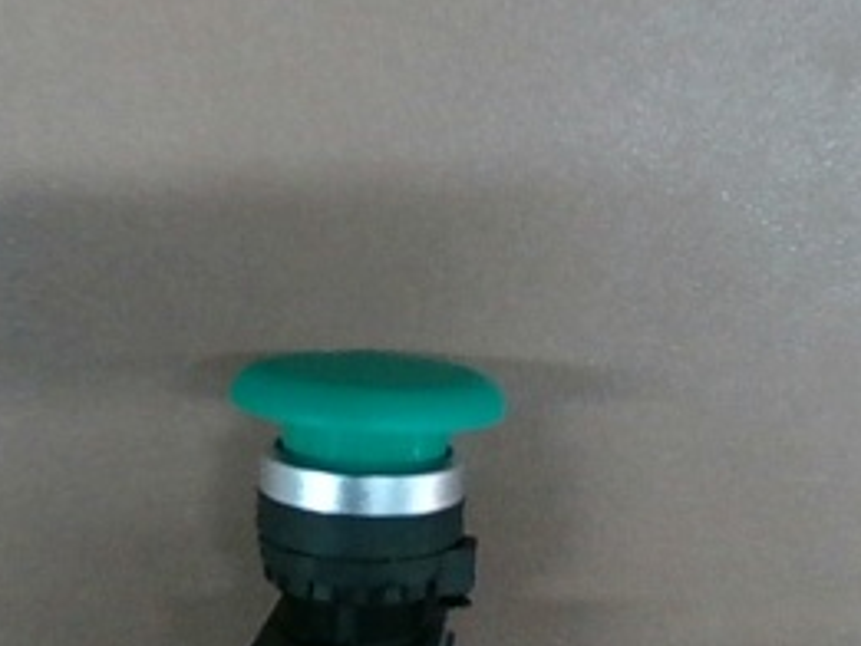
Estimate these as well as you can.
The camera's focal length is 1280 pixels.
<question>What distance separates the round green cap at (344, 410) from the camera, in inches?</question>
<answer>~6.6 in.</answer>
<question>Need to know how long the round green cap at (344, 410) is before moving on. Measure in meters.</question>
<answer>~0.036 m.</answer>
